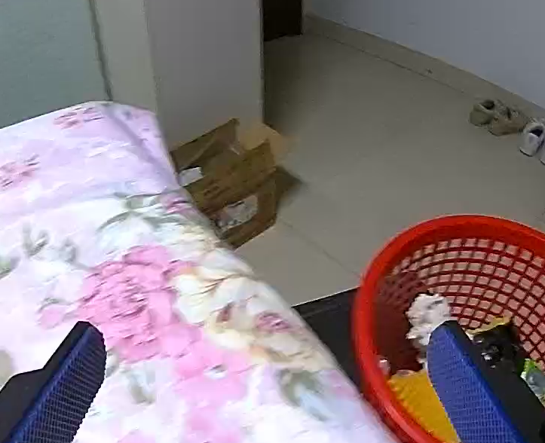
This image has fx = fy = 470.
1. Between the surface at column 436, row 239 and the pink floral cloth located at column 23, row 280, what's closest to the camera?
The pink floral cloth located at column 23, row 280.
2. What's the range from the camera to the surface at column 151, row 390?
219 millimeters.
3. What's the camera's distance to the surface at column 348, row 224?
1292 millimeters.
4. Report the depth value at the surface at column 295, row 436.
198 millimeters.
